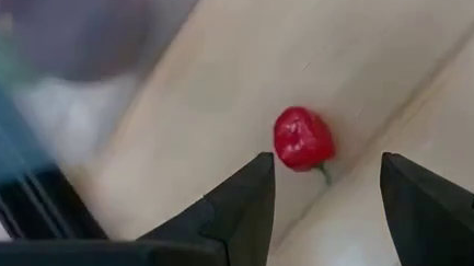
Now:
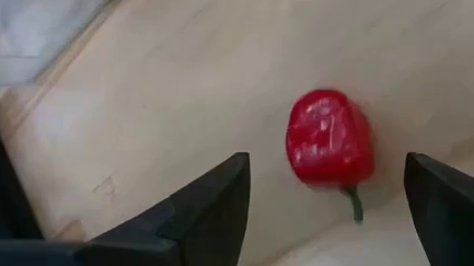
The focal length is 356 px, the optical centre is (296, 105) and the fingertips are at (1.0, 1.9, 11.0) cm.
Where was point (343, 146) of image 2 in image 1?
[311, 141]
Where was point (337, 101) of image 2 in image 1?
[300, 113]
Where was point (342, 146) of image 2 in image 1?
[310, 141]
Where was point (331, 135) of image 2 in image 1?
[301, 135]
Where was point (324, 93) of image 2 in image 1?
[293, 110]
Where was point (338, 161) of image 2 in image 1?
[309, 151]
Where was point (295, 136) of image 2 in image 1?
[279, 140]
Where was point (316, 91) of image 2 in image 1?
[288, 109]
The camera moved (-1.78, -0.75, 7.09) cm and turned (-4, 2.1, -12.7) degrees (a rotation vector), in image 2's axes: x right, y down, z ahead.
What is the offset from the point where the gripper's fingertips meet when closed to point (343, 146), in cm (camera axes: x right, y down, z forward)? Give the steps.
Match in image 1: (311, 141)
Lens distortion: small
With the camera's turn undone = (311, 141) rotated by (4, -2.1, 12.7) degrees = (293, 117)
Disparity in x = 293 − 343 = -50 px
Pixels from centre = 293 − 296 = -3 px
Depth = (focal length × move right − pixels from centre × move ahead) / disparity = (356 × (-1.78) − (-3) × 7.09) / (-50) = (-633.68 − (-21.27)) / (-50) = -612.41 / (-50) = 12.2 cm
Right of the camera = (x − centre x) × depth / focal length = (343 − 296) × 12.2 / 356 = 1.6 cm
Down from the camera = (y − centre y) × depth / focal length = (146 − 105) × 12.2 / 356 = 1.4 cm
Offset = (right, down, depth) − fingertips = (1.6, 1.4, 12.2) − (1.0, 1.9, 11.0) = (0.6, -0.5, 1.2) cm
Between the fingers? maybe
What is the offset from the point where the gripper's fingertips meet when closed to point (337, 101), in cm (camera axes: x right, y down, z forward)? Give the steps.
Match in image 1: (300, 113)
Lens distortion: small
With the camera's turn undone = (300, 113) rotated by (4, -2.1, 12.7) degrees = (288, 88)
Disparity in x = 288 − 337 = -49 px
Pixels from centre = 288 − 296 = -8 px
Depth = (focal length × move right − pixels from centre × move ahead) / disparity = (356 × (-1.78) − (-8) × 7.09) / (-49) = (-633.68 − (-56.72)) / (-49) = -576.96 / (-49) = 11.8 cm
Right of the camera = (x − centre x) × depth / focal length = (337 − 296) × 11.8 / 356 = 1.4 cm
Down from the camera = (y − centre y) × depth / focal length = (101 − 105) × 11.8 / 356 = -0.1 cm
Offset = (right, down, depth) − fingertips = (1.4, -0.1, 11.8) − (1.0, 1.9, 11.0) = (0.4, -2.0, 0.8) cm
Between the fingers? maybe
